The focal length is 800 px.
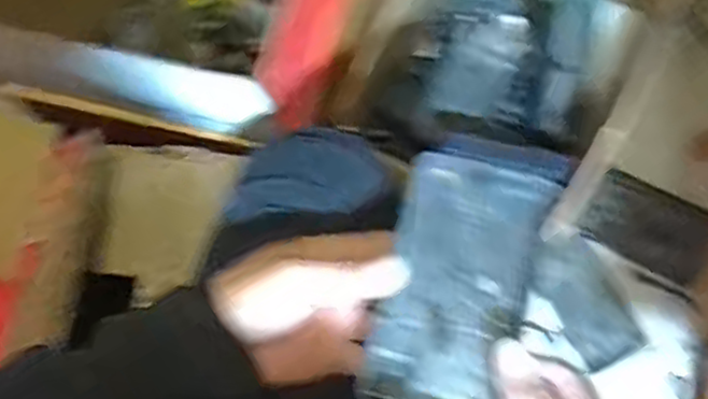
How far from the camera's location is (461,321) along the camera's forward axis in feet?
1.509

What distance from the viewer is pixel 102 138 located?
0.678m

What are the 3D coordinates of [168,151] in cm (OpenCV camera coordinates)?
(-16.1, -4.2, 69.2)

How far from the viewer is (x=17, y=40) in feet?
2.023

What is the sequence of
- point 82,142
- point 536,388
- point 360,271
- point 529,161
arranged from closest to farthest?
point 536,388, point 360,271, point 82,142, point 529,161

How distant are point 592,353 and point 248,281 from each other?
597 millimetres

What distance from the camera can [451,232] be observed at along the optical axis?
473 millimetres

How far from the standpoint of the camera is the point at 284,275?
450 mm

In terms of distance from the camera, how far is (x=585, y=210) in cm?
97.5

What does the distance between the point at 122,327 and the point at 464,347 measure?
0.194 meters

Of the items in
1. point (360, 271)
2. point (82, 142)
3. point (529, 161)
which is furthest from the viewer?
point (529, 161)

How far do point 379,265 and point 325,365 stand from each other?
7.7 cm

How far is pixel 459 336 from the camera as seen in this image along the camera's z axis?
17.99 inches

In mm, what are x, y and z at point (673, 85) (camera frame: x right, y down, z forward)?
(443, -158, 1103)

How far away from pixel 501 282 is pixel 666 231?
1.861ft

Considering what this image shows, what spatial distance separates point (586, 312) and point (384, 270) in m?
0.566

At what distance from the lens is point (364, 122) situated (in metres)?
0.957

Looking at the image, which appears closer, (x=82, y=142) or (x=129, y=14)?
(x=82, y=142)

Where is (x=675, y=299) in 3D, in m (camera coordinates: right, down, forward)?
(0.384, 0.120, 0.944)

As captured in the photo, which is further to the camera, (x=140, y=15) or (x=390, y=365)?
(x=140, y=15)

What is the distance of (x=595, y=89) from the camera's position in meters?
0.951

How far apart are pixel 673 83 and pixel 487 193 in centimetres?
73.9

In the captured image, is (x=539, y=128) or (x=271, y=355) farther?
(x=539, y=128)
